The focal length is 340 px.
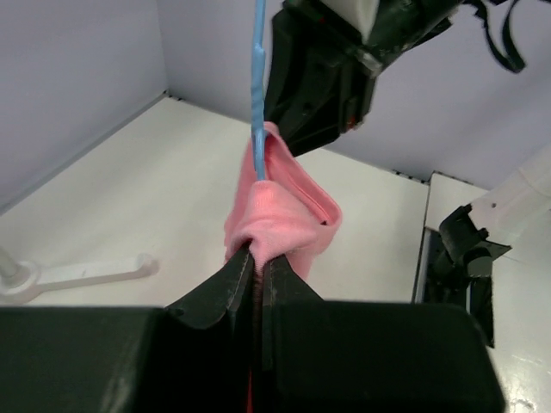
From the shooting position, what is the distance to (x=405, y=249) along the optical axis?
623mm

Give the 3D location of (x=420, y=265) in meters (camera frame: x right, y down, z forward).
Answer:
(0.266, 0.096, 0.600)

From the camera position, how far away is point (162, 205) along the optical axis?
0.639 meters

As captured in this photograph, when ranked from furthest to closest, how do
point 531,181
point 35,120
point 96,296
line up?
1. point 35,120
2. point 96,296
3. point 531,181

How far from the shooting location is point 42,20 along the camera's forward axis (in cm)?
56.4

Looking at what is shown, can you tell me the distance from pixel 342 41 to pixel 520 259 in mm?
639

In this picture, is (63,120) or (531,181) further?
(63,120)

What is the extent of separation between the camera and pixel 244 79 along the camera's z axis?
32.69 inches

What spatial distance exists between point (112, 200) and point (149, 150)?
0.538ft

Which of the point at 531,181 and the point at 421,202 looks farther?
the point at 421,202

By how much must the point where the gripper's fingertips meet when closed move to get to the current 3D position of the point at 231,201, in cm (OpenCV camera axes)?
(-7.5, -3.6, 51.3)

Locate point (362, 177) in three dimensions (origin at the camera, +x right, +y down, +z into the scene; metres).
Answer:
(0.201, -0.076, 0.752)

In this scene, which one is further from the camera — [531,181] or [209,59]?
[209,59]

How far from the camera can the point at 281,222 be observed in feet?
0.437

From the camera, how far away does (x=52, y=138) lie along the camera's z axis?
66.1 centimetres

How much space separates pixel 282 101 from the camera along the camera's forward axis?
24.5cm

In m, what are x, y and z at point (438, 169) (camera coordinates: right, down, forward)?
(0.389, -0.098, 0.782)

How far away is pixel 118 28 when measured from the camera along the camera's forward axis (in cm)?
71.4

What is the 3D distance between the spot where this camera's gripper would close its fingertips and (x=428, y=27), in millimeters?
204

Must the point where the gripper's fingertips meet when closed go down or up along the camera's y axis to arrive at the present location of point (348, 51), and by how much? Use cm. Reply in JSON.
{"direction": "up", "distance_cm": 11.2}

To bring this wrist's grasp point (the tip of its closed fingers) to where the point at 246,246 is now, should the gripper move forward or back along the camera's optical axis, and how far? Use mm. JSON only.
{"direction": "back", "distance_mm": 18}

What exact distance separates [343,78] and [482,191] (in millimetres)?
696

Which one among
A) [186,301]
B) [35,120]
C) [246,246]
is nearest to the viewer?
[186,301]

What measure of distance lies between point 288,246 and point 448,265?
1.653 ft

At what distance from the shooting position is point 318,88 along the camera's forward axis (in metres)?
0.216

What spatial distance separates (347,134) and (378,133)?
0.073 metres

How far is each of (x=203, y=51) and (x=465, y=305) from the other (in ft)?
2.566
